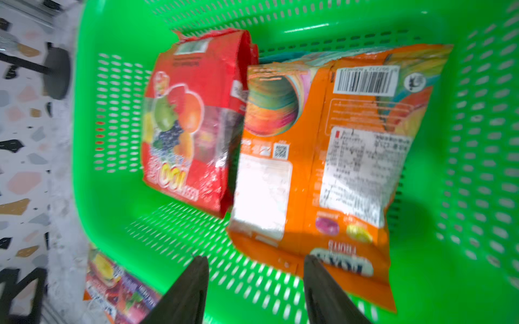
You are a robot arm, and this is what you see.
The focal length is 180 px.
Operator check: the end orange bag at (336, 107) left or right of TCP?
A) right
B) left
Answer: A
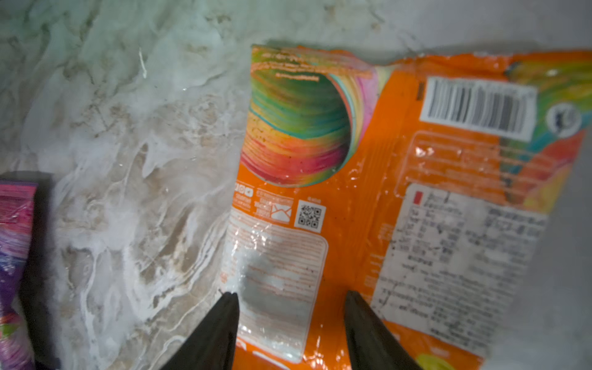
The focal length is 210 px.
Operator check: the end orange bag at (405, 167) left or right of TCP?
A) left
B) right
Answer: B
